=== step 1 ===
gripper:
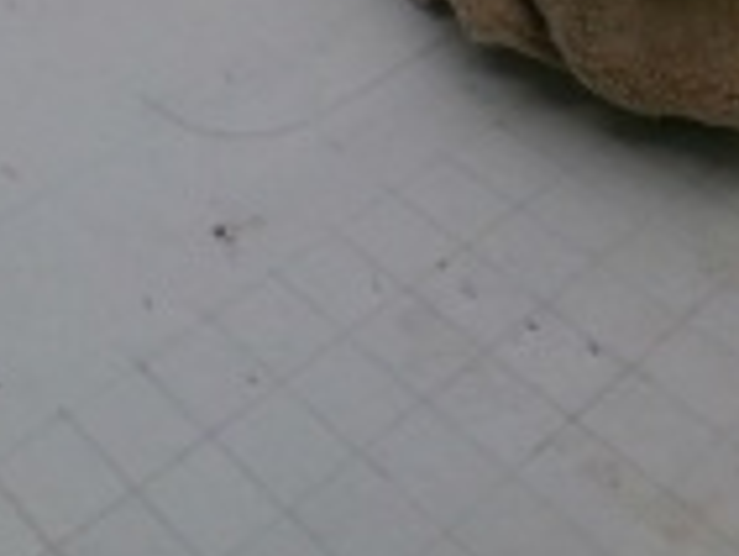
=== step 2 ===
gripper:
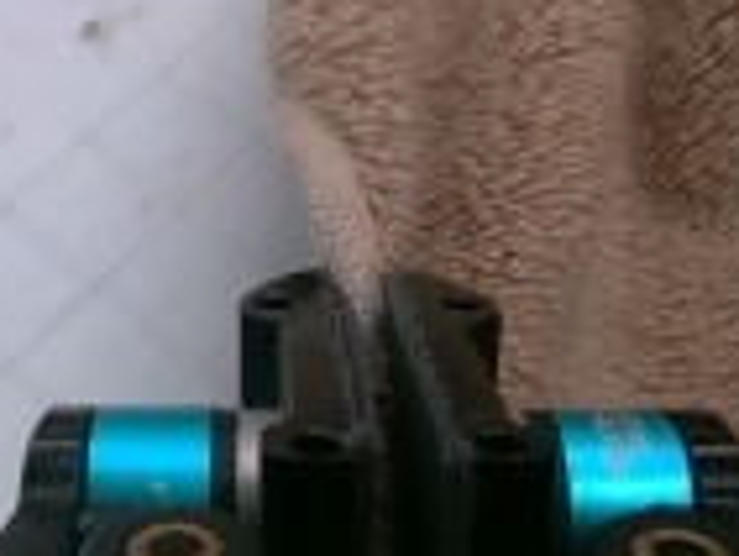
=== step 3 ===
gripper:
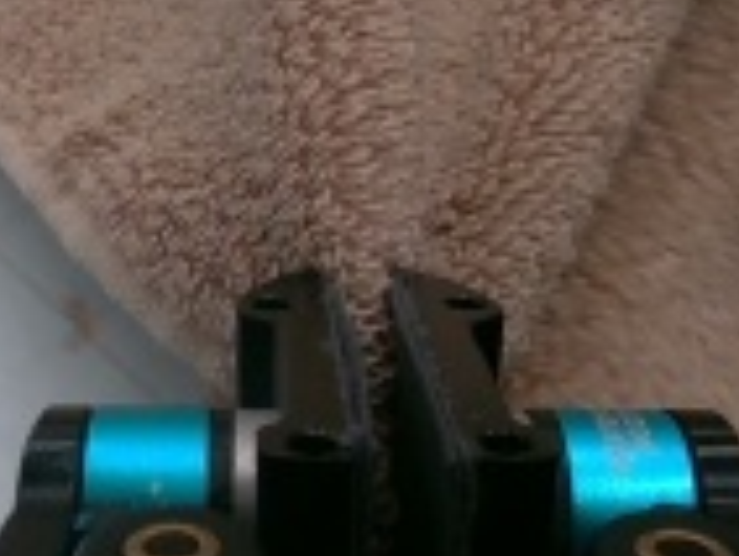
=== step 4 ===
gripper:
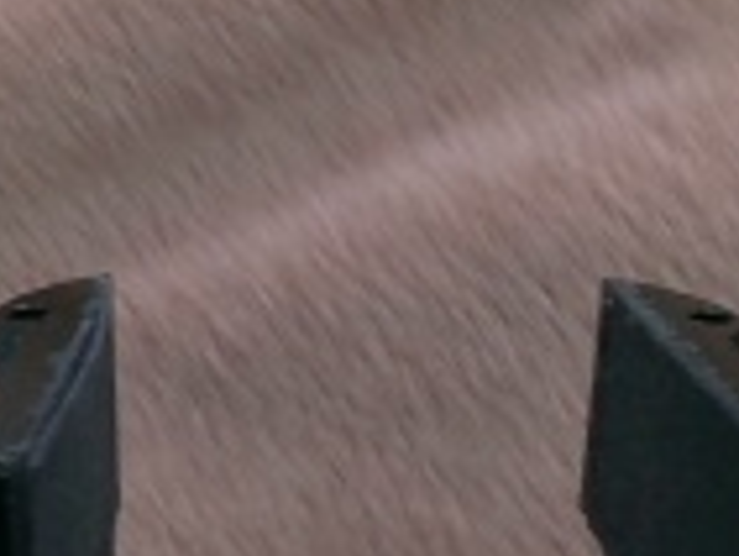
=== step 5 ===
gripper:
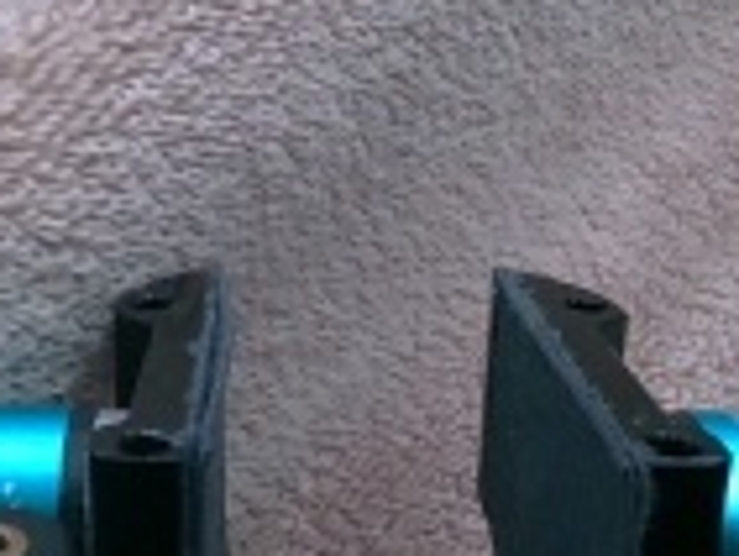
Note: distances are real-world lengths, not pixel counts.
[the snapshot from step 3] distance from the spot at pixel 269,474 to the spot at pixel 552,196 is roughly 0.08m
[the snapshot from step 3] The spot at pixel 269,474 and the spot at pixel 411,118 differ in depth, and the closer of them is the spot at pixel 269,474.
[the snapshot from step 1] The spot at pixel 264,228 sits 0.27m from the camera.
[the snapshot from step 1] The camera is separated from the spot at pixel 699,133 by 0.31m.
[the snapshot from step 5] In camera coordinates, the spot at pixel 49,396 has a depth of 0.10m.
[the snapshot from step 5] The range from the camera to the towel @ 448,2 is 0.14m.
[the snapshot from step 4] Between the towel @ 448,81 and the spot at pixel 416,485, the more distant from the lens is the towel @ 448,81.
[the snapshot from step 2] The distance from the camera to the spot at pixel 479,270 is 0.15m.
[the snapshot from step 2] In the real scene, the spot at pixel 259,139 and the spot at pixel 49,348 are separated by 0.05m, point to point.
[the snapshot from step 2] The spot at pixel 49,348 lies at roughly 0.17m from the camera.
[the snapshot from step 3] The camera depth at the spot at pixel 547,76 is 0.16m.
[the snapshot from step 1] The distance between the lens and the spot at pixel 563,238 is 0.28m.
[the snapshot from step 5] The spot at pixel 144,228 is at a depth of 0.11m.
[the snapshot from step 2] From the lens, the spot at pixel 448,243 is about 0.15m away.
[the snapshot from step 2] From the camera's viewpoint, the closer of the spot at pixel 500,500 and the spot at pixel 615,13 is the spot at pixel 500,500.
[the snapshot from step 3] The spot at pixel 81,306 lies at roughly 0.18m from the camera.
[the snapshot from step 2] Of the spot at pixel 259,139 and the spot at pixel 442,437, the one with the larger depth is the spot at pixel 259,139.
